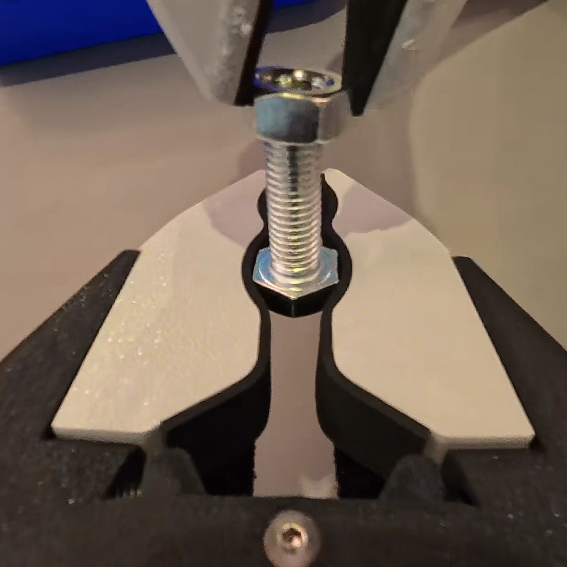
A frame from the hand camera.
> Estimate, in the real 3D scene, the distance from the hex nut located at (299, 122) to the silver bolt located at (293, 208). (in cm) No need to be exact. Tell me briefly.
Estimated: 2 cm.
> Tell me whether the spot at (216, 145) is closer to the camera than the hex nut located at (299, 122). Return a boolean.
false
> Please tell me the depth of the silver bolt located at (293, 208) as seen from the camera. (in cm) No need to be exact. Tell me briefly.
Approximately 8 cm.
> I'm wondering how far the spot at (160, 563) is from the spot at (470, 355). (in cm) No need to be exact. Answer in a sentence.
I get 5 cm.
